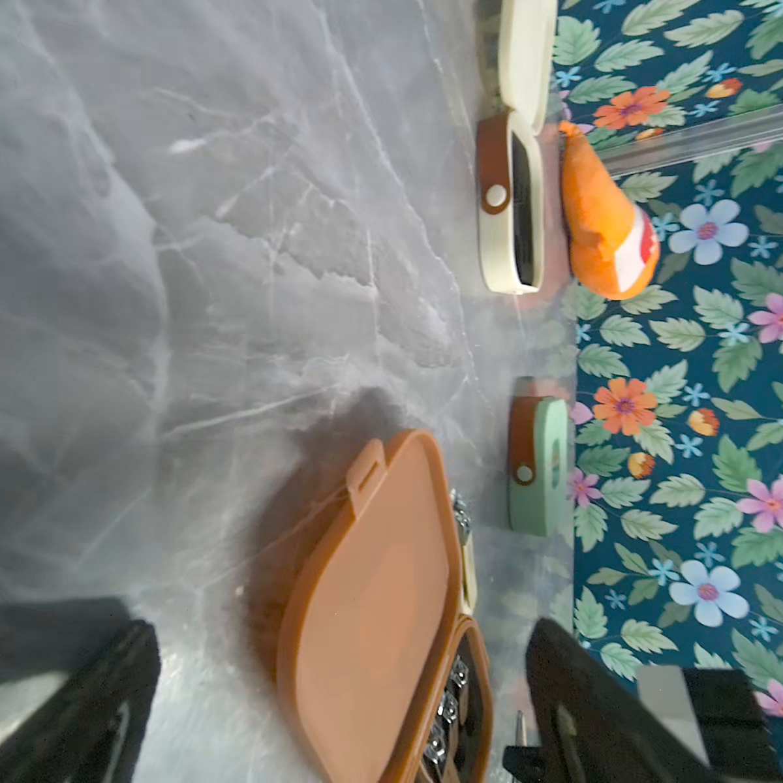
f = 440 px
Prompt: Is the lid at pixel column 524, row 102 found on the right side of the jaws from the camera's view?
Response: yes

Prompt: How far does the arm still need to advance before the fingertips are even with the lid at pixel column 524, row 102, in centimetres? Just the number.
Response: 28.3

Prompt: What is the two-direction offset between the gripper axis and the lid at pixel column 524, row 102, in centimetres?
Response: 11.8 right, 12.0 up

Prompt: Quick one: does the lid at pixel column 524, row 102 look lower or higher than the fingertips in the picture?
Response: higher

